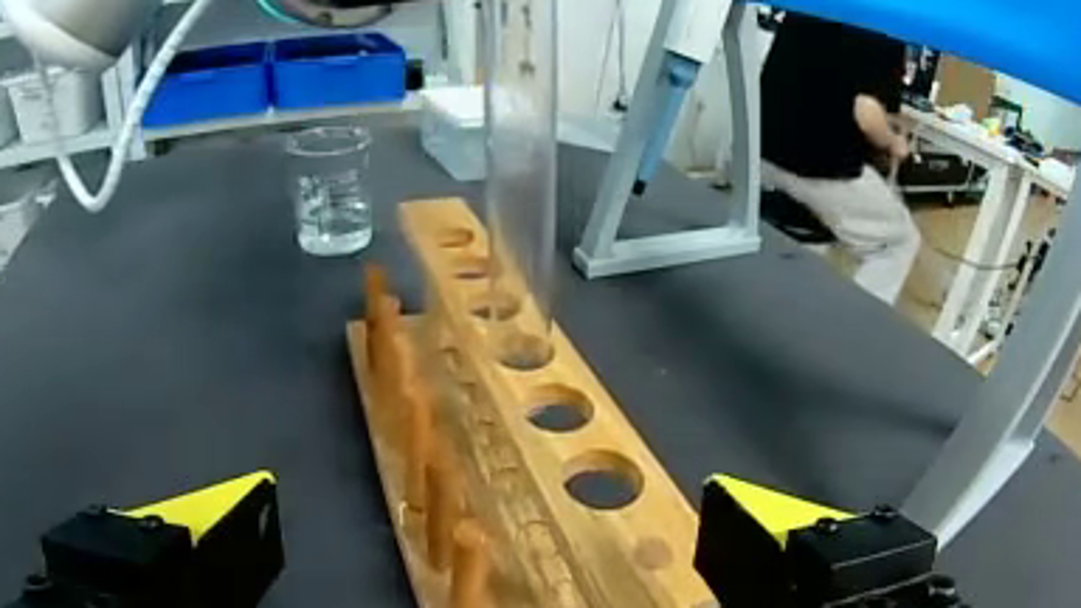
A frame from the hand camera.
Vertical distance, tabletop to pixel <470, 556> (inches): 2.7
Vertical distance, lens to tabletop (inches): 8.1
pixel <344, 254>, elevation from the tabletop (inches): 0.0
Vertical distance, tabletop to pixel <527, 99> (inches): 6.7
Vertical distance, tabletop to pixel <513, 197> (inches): 5.5
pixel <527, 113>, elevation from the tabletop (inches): 6.5
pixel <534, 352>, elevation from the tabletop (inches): 3.4
